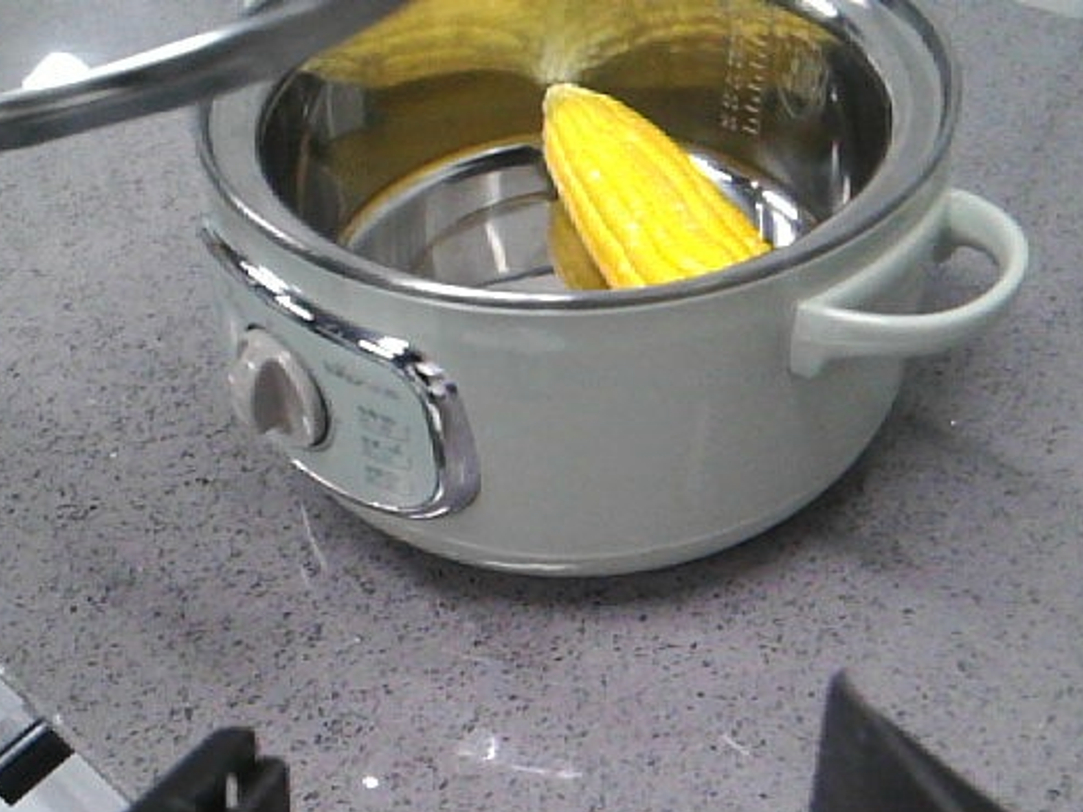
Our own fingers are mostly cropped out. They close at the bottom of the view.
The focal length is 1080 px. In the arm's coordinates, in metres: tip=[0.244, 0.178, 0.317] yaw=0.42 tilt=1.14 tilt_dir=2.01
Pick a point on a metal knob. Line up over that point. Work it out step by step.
Metal knob: at (277, 396)
Going straight down, the gripper lands: below the picture
Error right in the picture ≈ -0.083 m
Error up in the picture ≈ 0.192 m
Picture right, in the arm's axes = (cos(yaw), sin(yaw)) = (cos(0.42), sin(0.42)) = (0.913, 0.408)
Picture up, in the arm's axes = (-sin(yaw), cos(yaw)) = (-0.408, 0.913)
Move = error right * picture right + error up * picture up = -0.083 * (0.913, 0.408) + 0.192 * (-0.408, 0.913) = (-0.154, 0.141) m
Goal = tip + move = (0.244, 0.178) + (-0.154, 0.141) = (0.090, 0.319) m
Distance to move = sqrt((-0.154)^2 + 0.141^2) = 0.209 m
Lined up before the move (within 0.02 m)? 0.209 >= 0.02, so no
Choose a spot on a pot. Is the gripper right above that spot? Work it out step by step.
Pot: at (508, 418)
Going straight down, the gripper lands: below the picture
Error right in the picture ≈ -0.013 m
Error up in the picture ≈ 0.166 m
Picture right, in the arm's axes = (cos(yaw), sin(yaw)) = (cos(0.42), sin(0.42)) = (0.913, 0.408)
Picture up, in the arm's axes = (-sin(yaw), cos(yaw)) = (-0.408, 0.913)
Move = error right * picture right + error up * picture up = -0.013 * (0.913, 0.408) + 0.166 * (-0.408, 0.913) = (-0.080, 0.146) m
Goal = tip + move = (0.244, 0.178) + (-0.080, 0.146) = (0.164, 0.324) m
Distance to move = sqrt((-0.080)^2 + 0.146^2) = 0.166 m
Lined up (within 0.02 m)? 0.166 >= 0.02, so no
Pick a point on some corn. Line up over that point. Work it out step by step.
Corn: at (649, 213)
Going straight down, the gripper lands: below the picture
Error right in the picture ≈ 0.035 m
Error up in the picture ≈ 0.265 m
Picture right, in the arm's axes = (cos(yaw), sin(yaw)) = (cos(0.42), sin(0.42)) = (0.913, 0.408)
Picture up, in the arm's axes = (-sin(yaw), cos(yaw)) = (-0.408, 0.913)
Move = error right * picture right + error up * picture up = 0.035 * (0.913, 0.408) + 0.265 * (-0.408, 0.913) = (-0.076, 0.256) m
Goal = tip + move = (0.244, 0.178) + (-0.076, 0.256) = (0.168, 0.434) m
Distance to move = sqrt((-0.076)^2 + 0.256^2) = 0.267 m
Lined up before the move (within 0.02 m)? 0.267 >= 0.02, so no
